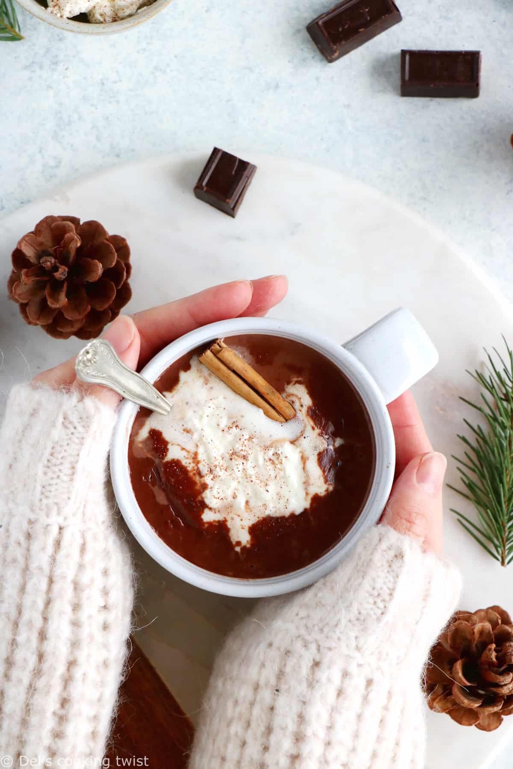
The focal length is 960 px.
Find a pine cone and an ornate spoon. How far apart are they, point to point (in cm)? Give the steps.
Pine cone: at (70, 276), depth ≈ 38.8 cm
Ornate spoon: at (117, 376), depth ≈ 34.5 cm
Gap across the image ≈ 4.8 cm
Depth gap = 38.8 − 34.5 = 4.3 cm
Total distance = √(gap across the image² + depth gap²) = √(4.8² + 4.3²) = 6.4 cm
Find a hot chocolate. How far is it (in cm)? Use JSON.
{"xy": [253, 461], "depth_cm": 35.3}
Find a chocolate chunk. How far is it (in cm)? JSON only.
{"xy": [440, 73], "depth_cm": 42.1}
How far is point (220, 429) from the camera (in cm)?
35.5
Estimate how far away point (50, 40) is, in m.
0.426
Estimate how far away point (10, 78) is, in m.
0.424
